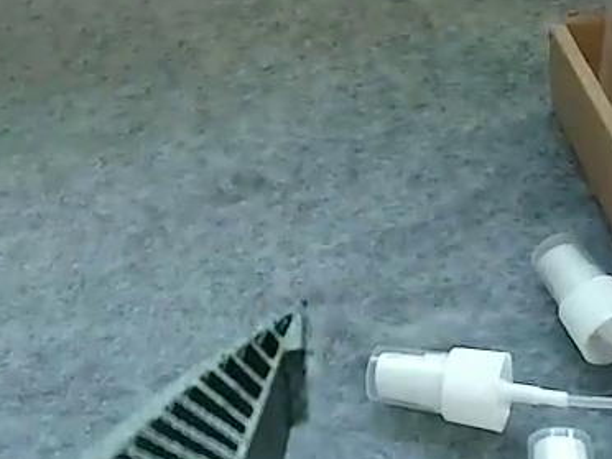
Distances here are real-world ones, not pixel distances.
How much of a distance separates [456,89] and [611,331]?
145 millimetres

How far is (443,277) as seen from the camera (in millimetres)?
262

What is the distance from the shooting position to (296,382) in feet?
0.407

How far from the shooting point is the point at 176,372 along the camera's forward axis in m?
0.260

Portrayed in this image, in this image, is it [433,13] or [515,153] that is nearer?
[515,153]

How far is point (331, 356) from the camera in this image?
251 millimetres

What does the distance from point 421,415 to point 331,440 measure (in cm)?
2.9

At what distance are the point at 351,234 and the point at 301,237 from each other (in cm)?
2.0

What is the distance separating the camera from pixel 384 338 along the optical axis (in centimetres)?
25.1

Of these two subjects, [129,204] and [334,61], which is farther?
[334,61]

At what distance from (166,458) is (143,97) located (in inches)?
11.59

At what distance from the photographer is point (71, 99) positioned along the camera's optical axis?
0.379 meters

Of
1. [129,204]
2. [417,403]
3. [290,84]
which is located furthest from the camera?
[290,84]

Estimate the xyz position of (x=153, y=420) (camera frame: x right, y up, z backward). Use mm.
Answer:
(-20, -26, -101)

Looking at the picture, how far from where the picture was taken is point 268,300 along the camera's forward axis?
0.891ft

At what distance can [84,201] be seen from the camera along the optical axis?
32.8cm

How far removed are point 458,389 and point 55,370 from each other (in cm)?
14.6

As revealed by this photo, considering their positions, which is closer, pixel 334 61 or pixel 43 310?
pixel 43 310

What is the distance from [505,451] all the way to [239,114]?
0.195 m

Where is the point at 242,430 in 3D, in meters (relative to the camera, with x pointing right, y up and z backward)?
(-0.009, -0.028, -0.104)

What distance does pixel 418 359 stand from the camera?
0.227 meters

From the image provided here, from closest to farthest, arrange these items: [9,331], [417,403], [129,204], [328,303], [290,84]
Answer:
[417,403] < [328,303] < [9,331] < [129,204] < [290,84]

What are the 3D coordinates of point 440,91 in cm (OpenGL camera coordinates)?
(6.0, 6.1, -32.8)
